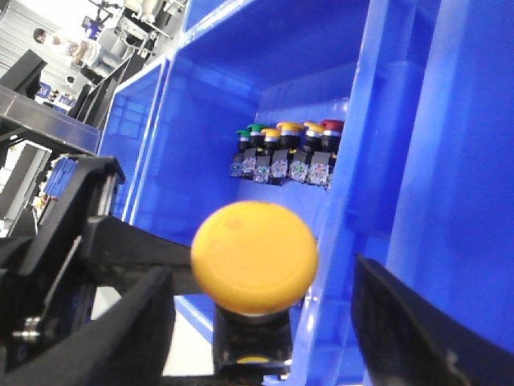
gap between jaw tips and the yellow button near (254,252) in millimetres? A rough figure will do. Tell me briefly.
Answer: The gap is 22 millimeters.
